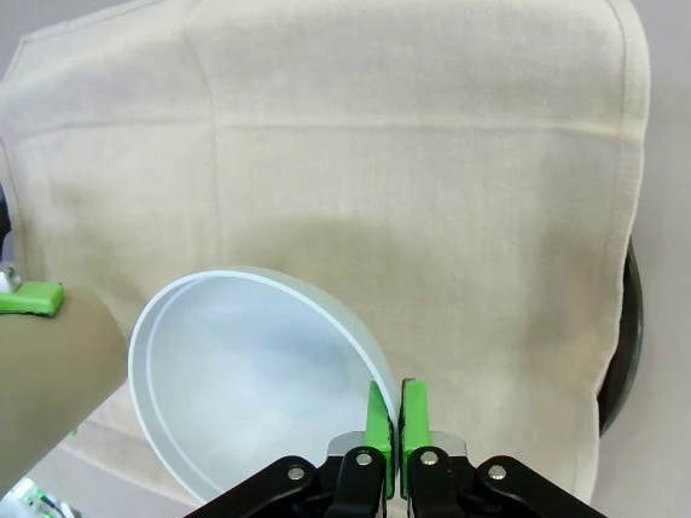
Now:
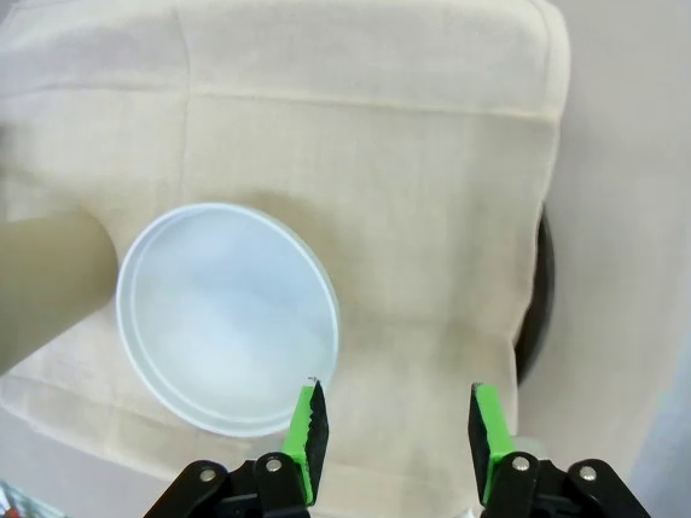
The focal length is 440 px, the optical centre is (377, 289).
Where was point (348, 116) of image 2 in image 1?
[397, 142]
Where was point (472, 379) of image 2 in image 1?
[550, 424]
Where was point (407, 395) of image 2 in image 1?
[479, 442]
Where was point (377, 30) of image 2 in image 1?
[421, 38]
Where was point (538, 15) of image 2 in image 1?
[605, 7]
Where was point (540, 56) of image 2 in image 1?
[614, 57]
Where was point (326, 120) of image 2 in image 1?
[372, 148]
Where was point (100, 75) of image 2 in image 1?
[117, 110]
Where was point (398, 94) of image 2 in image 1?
[452, 113]
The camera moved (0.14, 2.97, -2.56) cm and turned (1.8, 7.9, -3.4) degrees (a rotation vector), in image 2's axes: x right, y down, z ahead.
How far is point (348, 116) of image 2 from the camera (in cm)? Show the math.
Match in image 1: (397, 142)
Lens distortion: too large to triangulate
Estimated depth ≈ 21.5 cm
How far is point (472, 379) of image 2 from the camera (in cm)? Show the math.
Match in image 1: (550, 424)
Lens distortion: too large to triangulate
Estimated depth ≈ 24.1 cm
